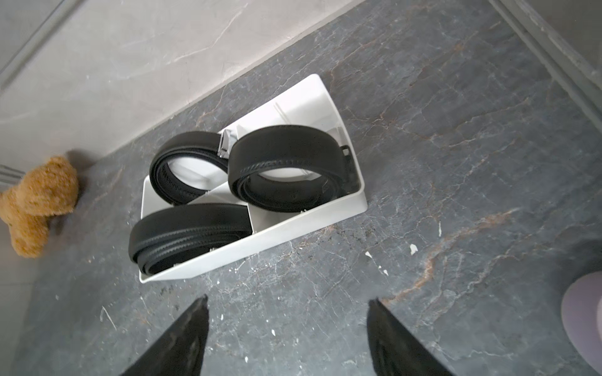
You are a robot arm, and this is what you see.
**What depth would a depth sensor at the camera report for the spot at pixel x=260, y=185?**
Seen from the camera, the spot at pixel x=260, y=185 lies at a depth of 26.3 cm.

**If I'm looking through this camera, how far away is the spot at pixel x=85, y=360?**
The spot at pixel x=85, y=360 lies at roughly 40.8 cm from the camera.

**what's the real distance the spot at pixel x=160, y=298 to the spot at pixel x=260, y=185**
Measured point to point, the spot at pixel x=160, y=298 and the spot at pixel x=260, y=185 are 28.7 cm apart.

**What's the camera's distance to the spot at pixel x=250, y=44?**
The range from the camera to the spot at pixel x=250, y=44 is 43.2 cm.

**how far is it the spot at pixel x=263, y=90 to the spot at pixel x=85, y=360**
The distance separating the spot at pixel x=263, y=90 and the spot at pixel x=85, y=360 is roughly 60.1 cm.

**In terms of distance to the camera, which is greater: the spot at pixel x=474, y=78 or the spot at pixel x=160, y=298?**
Of the spot at pixel x=474, y=78 and the spot at pixel x=160, y=298, the more distant from the viewpoint is the spot at pixel x=160, y=298.

